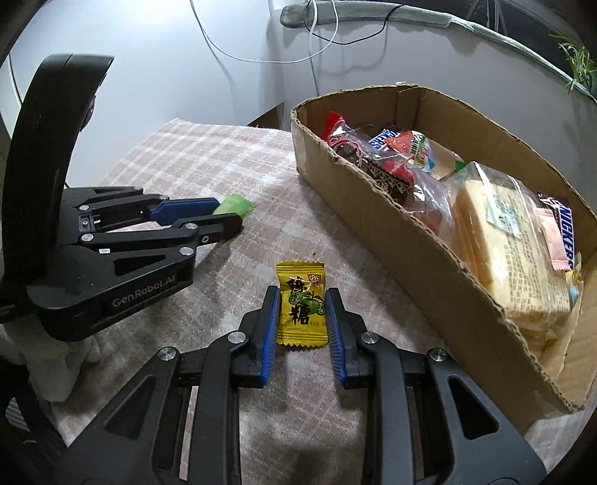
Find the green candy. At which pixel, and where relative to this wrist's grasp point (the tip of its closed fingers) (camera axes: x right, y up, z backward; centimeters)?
(238, 205), offset (-4.8, 5.9, -4.3)

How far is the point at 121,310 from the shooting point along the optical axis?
6.5 centimetres

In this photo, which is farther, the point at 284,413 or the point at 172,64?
the point at 172,64

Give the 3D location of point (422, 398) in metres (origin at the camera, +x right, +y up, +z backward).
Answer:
(0.041, -0.055, -0.054)

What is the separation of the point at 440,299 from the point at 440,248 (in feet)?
0.108

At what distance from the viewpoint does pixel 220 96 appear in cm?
43.6

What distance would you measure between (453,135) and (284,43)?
21.83 inches

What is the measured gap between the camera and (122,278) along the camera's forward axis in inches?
2.64

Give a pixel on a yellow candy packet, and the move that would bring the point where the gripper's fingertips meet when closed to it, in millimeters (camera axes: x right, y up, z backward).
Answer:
(301, 317), offset (0, -6, 15)

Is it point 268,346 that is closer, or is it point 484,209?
point 268,346

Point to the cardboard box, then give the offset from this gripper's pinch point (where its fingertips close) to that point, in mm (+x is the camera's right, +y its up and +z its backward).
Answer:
(373,223), offset (35, 42, 19)

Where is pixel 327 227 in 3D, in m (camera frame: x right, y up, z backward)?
(0.019, 0.005, -0.157)

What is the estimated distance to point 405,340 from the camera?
10.6cm

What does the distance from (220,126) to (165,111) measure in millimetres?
182

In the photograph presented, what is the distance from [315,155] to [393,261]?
0.073 metres

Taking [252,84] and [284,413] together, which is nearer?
[284,413]

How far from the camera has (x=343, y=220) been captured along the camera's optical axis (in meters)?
0.155

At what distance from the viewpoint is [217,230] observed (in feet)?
0.453

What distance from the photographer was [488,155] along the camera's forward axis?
0.153m

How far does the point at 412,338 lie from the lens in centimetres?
10.6
